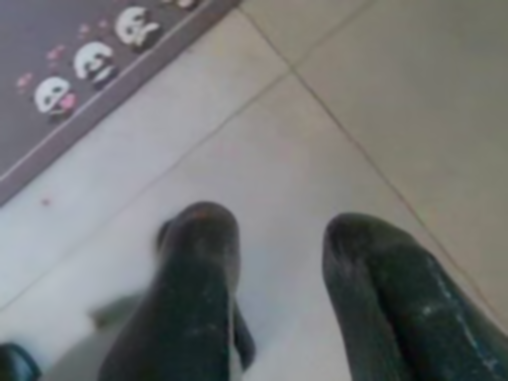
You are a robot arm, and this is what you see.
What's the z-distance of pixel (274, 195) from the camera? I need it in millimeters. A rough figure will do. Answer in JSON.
{"answer_mm": 632}

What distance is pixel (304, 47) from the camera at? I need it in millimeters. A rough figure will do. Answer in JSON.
{"answer_mm": 637}

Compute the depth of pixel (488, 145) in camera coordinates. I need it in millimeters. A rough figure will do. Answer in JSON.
{"answer_mm": 628}

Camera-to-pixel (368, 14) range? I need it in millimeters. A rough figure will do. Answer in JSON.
{"answer_mm": 637}

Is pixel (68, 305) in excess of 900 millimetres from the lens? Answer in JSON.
{"answer": false}

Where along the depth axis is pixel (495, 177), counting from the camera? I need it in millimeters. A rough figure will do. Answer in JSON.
{"answer_mm": 627}

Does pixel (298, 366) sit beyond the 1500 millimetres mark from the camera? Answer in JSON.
{"answer": false}

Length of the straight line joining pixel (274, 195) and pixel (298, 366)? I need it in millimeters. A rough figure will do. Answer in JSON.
{"answer_mm": 200}

